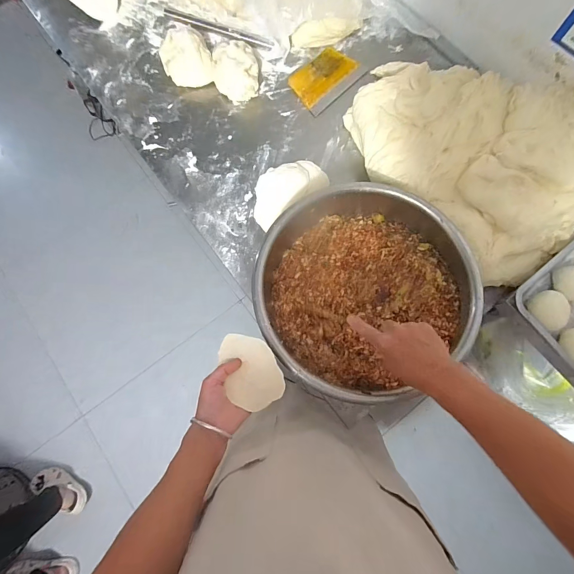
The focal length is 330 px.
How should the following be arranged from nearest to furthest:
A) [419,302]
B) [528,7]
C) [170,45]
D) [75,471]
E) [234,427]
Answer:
1. [234,427]
2. [419,302]
3. [528,7]
4. [170,45]
5. [75,471]

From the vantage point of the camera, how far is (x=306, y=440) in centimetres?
45.6

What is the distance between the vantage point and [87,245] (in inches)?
59.71

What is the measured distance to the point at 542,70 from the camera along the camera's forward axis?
726 millimetres

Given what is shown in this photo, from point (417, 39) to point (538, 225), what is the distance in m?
0.607

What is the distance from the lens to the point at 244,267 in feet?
2.334

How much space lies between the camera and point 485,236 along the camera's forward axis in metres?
0.642

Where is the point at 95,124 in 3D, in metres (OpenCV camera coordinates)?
(-1.025, -0.870, 1.739)

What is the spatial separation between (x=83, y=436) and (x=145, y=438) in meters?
0.248

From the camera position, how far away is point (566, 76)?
700mm

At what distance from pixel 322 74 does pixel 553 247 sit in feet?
2.198

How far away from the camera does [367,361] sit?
570mm

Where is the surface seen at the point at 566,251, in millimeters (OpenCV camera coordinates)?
(557, -71, 649)

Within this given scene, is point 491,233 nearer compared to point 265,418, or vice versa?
point 265,418

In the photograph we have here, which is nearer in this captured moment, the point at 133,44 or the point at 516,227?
the point at 516,227

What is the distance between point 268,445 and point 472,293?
16.65 inches

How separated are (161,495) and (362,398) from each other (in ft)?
1.016

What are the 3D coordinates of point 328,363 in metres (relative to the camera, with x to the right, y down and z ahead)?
(0.073, 0.134, 0.569)

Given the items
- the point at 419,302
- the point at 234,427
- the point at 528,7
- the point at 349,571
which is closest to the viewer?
the point at 349,571

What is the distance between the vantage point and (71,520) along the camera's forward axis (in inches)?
50.29

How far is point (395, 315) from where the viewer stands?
2.013 feet

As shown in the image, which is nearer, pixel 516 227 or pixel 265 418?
pixel 265 418

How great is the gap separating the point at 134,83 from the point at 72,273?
3.101ft
